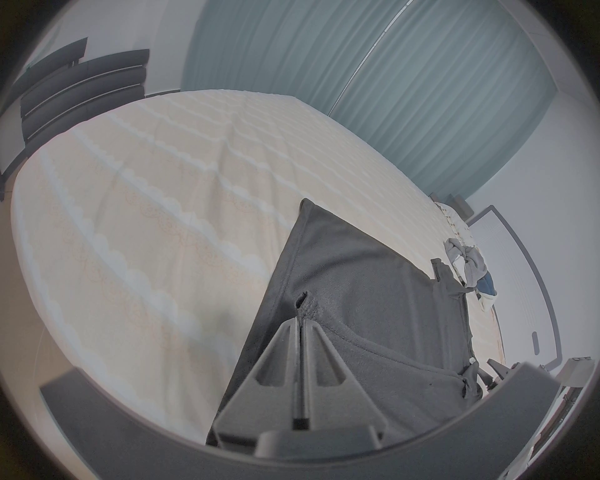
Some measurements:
(1) Is the distance from the camera to the spot at (x=263, y=187) smaller than the distance from the camera to the spot at (x=221, y=290)?
Solution: no
(2) Camera-to-spot at (x=191, y=195) range, in centimeters? Digits only.
Solution: 15.7
(3) Guess how far the spot at (x=272, y=294) is from the lens. [centimeters] Digits only.
Solution: 13.9
(4) The spot at (x=356, y=127) is how far from the camera, in centimeters? Digits only.
Solution: 121.6
